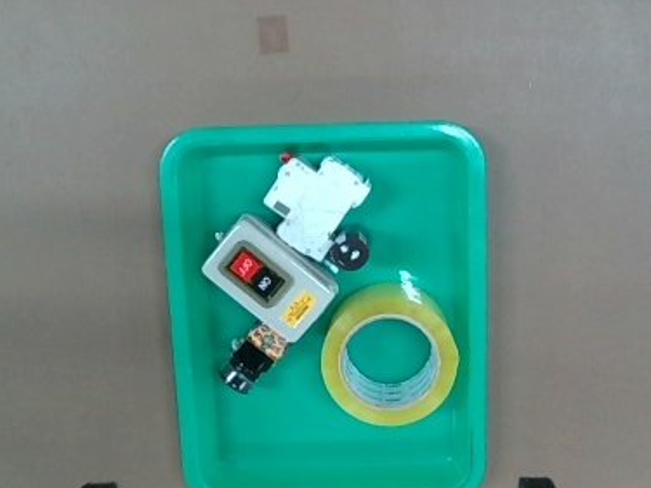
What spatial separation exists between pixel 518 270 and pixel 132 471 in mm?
396

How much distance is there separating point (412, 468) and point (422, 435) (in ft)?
0.105

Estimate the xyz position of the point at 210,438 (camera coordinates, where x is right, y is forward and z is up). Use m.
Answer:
(-0.101, 0.604, -0.172)

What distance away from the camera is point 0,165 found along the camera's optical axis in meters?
0.586

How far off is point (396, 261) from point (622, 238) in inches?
7.64

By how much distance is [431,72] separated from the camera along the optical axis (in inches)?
21.50

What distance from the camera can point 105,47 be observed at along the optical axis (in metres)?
0.562

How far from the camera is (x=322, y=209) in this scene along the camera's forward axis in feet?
1.762

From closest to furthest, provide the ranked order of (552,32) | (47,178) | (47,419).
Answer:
(552,32), (47,178), (47,419)

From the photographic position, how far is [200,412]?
1.933 feet

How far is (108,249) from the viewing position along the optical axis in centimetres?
59.4

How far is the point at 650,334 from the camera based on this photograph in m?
0.574

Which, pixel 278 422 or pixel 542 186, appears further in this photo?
pixel 278 422

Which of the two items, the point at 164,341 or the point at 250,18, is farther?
the point at 164,341

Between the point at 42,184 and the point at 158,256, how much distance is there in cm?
11.5

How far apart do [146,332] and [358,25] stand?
32.1 centimetres

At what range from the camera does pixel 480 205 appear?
538 millimetres

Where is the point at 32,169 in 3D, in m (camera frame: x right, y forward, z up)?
(-0.249, 0.585, 0.064)

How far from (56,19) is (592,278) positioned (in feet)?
1.638

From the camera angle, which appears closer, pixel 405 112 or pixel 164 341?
pixel 405 112

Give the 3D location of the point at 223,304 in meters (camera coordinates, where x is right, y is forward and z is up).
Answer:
(-0.088, 0.589, -0.052)

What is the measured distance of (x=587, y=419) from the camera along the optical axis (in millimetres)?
593

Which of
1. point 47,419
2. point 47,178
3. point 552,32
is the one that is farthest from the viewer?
point 47,419
